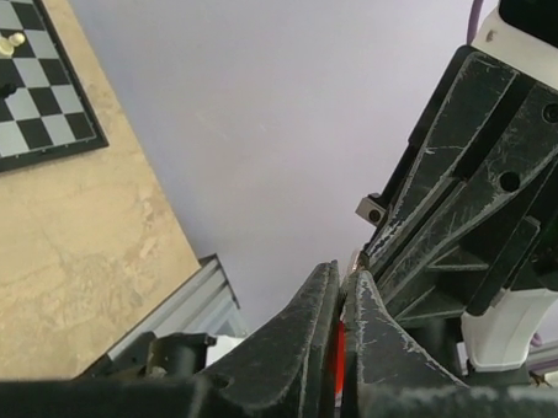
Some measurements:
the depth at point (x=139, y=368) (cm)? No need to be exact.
67 cm

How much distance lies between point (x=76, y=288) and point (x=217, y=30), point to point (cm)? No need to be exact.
39 cm

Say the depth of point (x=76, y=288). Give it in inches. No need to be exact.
26 in

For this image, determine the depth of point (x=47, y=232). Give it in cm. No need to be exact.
65 cm

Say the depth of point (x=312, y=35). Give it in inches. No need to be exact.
29 in

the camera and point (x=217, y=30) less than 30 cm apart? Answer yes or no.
No

